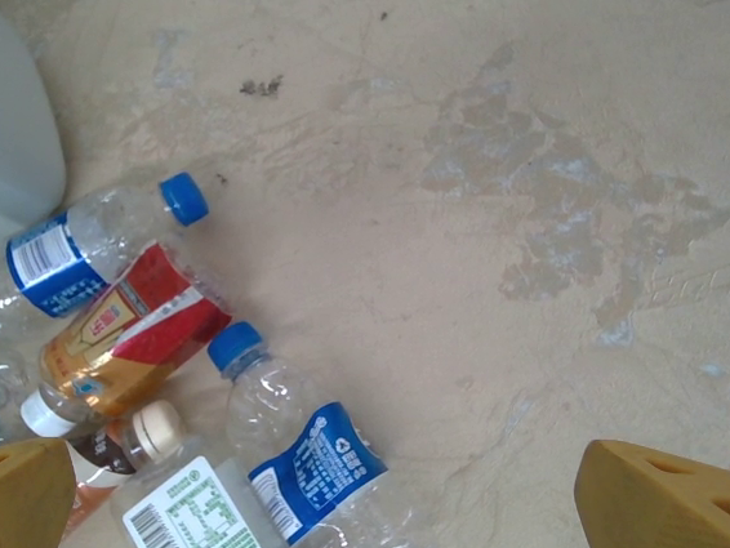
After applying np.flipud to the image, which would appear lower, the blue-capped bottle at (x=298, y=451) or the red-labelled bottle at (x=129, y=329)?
the red-labelled bottle
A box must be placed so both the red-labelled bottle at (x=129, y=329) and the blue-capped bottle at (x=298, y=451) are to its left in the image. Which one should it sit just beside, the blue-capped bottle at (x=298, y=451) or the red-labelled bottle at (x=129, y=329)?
the blue-capped bottle
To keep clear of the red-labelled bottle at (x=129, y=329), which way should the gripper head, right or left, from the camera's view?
right
